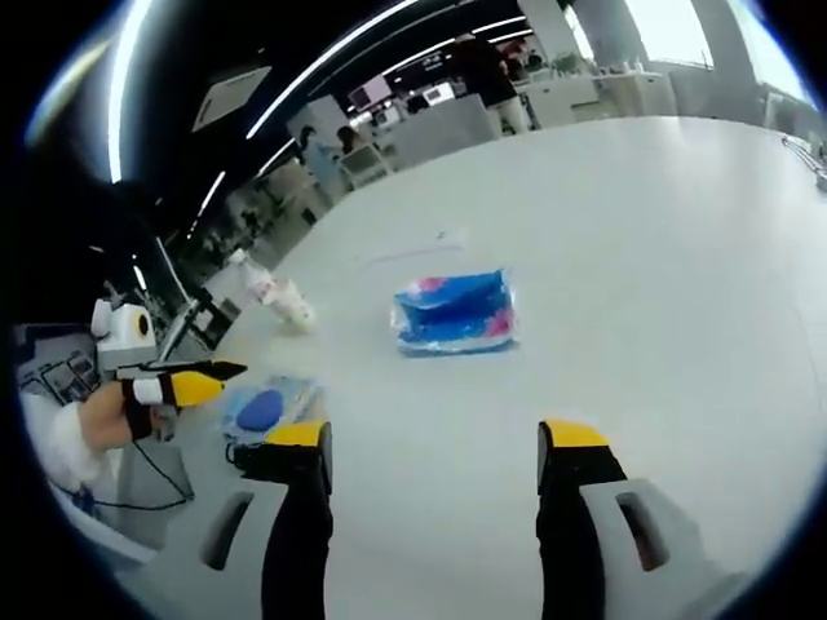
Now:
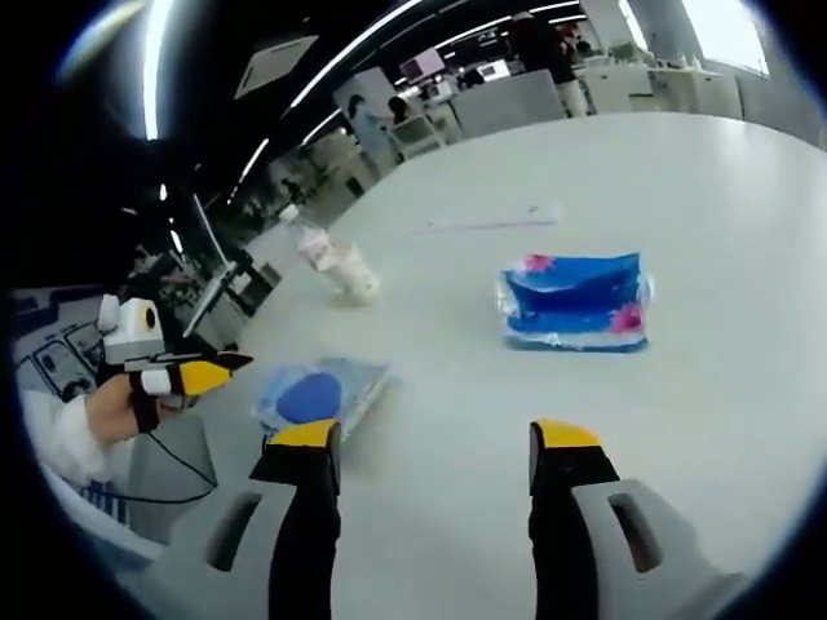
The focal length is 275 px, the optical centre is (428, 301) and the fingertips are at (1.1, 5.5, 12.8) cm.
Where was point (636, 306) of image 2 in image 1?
[506, 312]
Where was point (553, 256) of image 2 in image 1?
[445, 277]
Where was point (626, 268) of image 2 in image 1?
[492, 281]
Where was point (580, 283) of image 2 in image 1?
[457, 298]
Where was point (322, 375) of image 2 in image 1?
[270, 391]
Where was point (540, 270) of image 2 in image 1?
[434, 290]
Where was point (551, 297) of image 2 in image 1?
[437, 312]
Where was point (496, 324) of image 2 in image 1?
[393, 338]
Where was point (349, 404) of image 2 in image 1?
[287, 413]
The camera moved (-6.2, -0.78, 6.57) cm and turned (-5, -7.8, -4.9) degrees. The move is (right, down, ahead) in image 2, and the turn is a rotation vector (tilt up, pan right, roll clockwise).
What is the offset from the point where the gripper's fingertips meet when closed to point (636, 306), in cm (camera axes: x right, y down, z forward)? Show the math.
In image 1: (506, 312)
Lens distortion: too large to triangulate
Depth by eye: about 18.3 cm
Right of the camera: about 17.6 cm
Down from the camera: about 0.4 cm
Offset = (right, down, depth) - fingertips = (17.6, 0.4, 18.3) - (1.1, 5.5, 12.8) = (16.5, -5.1, 5.5) cm
Between the fingers? no
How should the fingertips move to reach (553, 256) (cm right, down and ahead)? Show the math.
In image 1: (445, 277)
Lens distortion: too large to triangulate
Depth by eye: about 27.4 cm
Right of the camera: about 13.6 cm
Down from the camera: about -4.9 cm
Offset = (right, down, depth) - fingertips = (13.6, -4.9, 27.4) - (1.1, 5.5, 12.8) = (12.5, -10.4, 14.6) cm
Between the fingers? no
